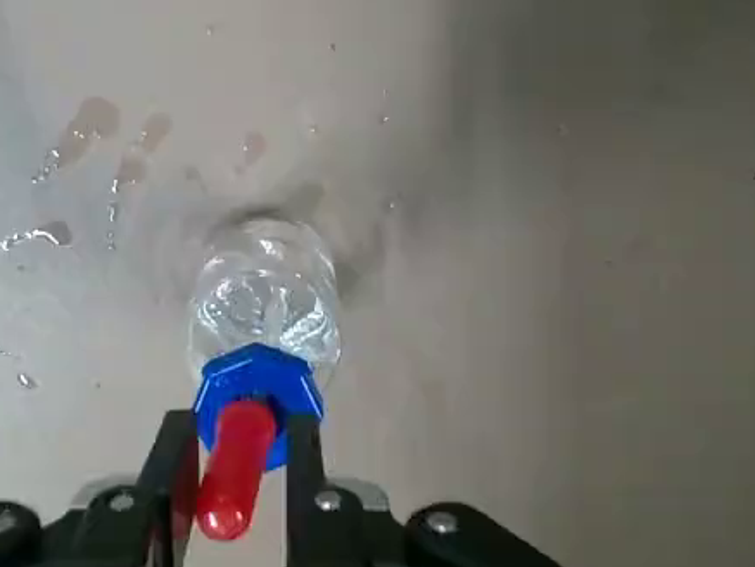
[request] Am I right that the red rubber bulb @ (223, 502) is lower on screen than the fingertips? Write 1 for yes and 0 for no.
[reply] 1
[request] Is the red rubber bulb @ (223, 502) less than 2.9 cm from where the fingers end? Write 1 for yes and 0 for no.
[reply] 1
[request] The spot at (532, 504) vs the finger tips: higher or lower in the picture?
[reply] lower
